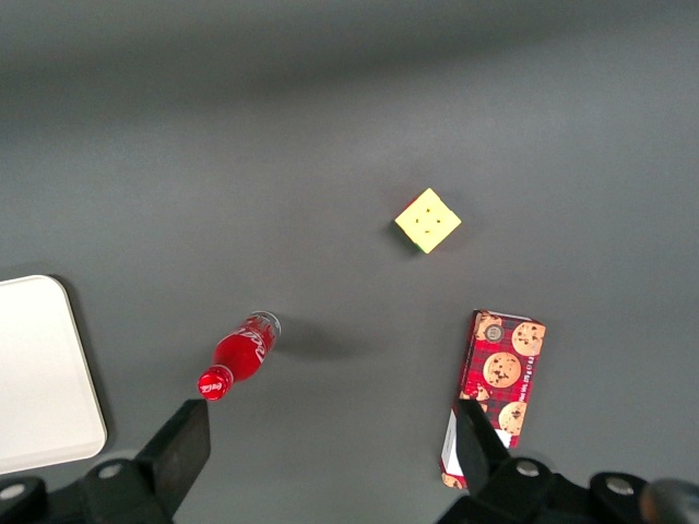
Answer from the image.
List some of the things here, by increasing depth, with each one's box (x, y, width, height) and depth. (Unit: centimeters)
1. red soda bottle: [199, 311, 82, 90]; 45.3 cm
2. yellow cube: [394, 188, 67, 65]; 49.8 cm
3. red cookie box: [440, 310, 106, 179]; 53.2 cm
4. white tray: [0, 275, 107, 199]; 59.1 cm

